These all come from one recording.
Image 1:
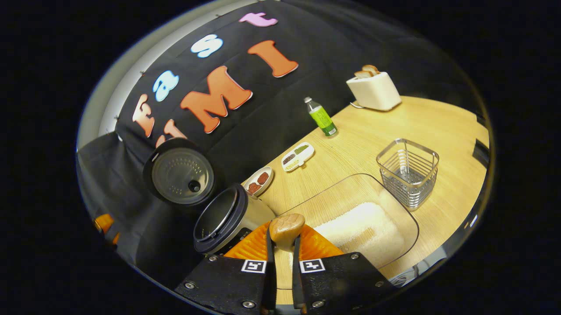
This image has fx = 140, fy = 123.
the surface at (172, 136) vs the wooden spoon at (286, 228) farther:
The surface at (172, 136).
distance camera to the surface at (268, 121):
74 centimeters.
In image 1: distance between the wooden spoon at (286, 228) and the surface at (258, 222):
18 centimeters.
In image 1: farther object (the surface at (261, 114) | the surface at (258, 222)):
The surface at (261, 114).
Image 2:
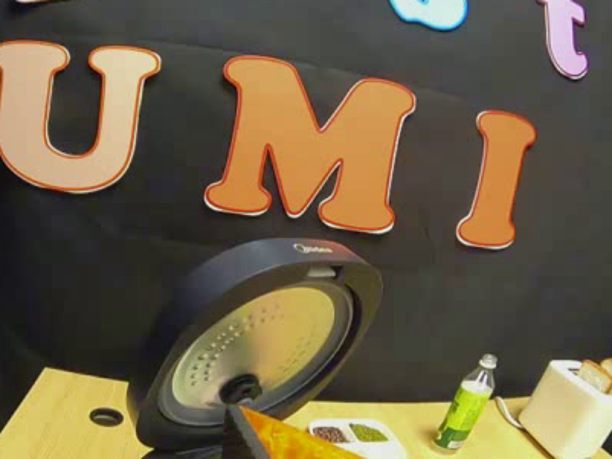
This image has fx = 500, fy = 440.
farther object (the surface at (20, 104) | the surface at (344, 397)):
The surface at (344, 397).
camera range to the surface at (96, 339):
90 centimeters.
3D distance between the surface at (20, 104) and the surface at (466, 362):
113 centimeters.
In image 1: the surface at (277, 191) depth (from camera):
52 centimeters.
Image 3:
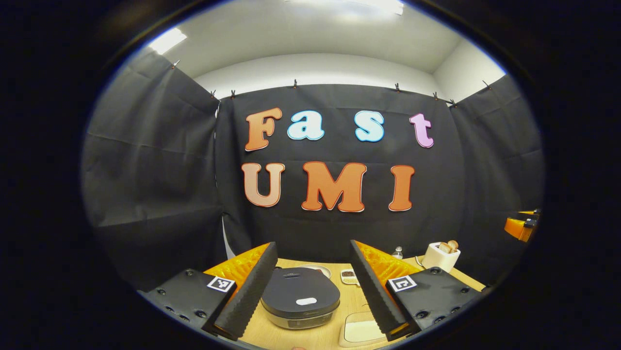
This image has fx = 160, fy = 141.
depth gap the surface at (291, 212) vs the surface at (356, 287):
40 centimeters.
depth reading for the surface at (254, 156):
99 centimeters.
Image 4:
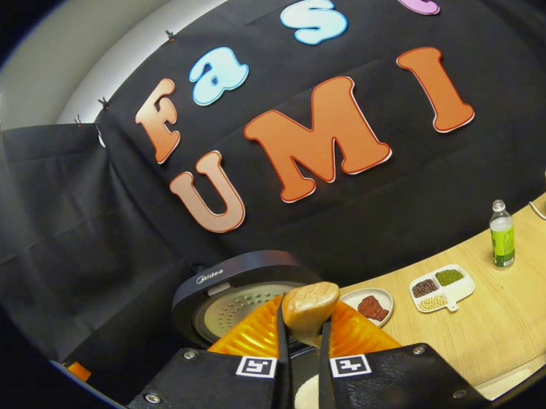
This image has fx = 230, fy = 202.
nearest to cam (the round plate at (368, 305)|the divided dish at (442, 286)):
The divided dish.
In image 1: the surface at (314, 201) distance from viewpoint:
35 centimeters.
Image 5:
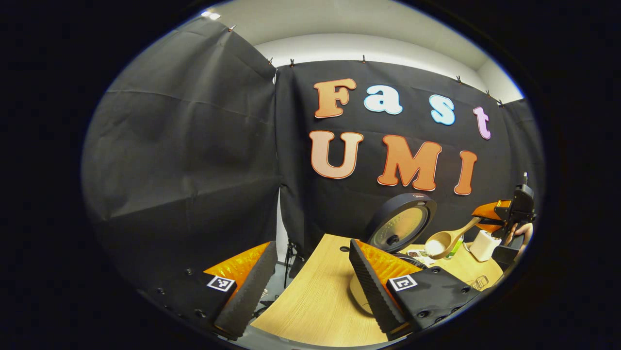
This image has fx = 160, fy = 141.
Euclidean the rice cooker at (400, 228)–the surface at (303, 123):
89 centimeters.
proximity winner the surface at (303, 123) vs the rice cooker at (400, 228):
The rice cooker at (400, 228).
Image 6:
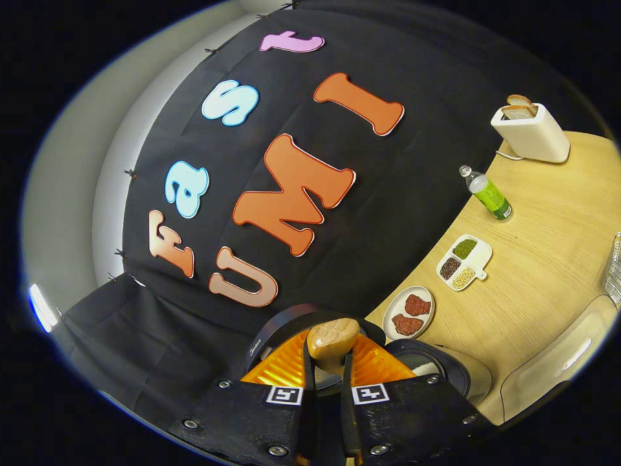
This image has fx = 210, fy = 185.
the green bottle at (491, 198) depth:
35 centimeters.
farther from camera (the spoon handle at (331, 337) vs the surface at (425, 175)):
The surface at (425, 175).
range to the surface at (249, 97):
56 centimeters.
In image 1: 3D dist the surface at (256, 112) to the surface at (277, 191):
49 centimeters.
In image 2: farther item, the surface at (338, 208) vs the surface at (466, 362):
The surface at (466, 362).
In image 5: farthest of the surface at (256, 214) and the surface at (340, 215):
The surface at (340, 215).
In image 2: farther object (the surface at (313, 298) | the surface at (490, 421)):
The surface at (490, 421).
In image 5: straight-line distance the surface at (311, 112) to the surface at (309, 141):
23 centimeters.
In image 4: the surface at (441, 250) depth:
59 centimeters.
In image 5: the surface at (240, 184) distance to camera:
69 centimeters.
